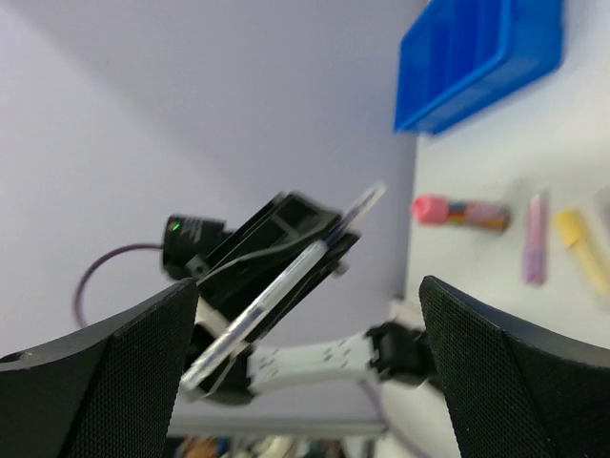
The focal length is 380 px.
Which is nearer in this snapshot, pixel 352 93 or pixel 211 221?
pixel 211 221

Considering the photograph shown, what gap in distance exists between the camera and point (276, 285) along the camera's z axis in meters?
0.23

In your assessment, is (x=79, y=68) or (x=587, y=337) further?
(x=79, y=68)

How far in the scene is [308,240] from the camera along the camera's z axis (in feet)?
0.69

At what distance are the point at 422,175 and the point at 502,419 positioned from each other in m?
0.76

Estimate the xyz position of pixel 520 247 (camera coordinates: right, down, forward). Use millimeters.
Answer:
(273, 17, 487)

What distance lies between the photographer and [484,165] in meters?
0.58

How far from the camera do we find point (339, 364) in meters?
0.55

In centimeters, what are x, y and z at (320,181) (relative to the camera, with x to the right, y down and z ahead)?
(1.8, -12.0, 85.2)

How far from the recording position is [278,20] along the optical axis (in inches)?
33.00

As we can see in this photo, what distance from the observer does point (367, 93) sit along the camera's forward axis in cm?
87.0

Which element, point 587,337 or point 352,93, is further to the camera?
point 352,93

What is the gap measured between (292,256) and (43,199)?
0.77 metres

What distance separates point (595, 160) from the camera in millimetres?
387

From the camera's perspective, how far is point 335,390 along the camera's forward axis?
0.86m

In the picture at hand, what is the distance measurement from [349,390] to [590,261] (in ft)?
2.06

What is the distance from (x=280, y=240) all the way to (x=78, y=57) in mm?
785

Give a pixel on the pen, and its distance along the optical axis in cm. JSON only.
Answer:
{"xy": [277, 287], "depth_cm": 22.7}

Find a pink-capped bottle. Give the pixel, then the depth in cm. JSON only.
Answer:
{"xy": [457, 213], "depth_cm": 50.2}
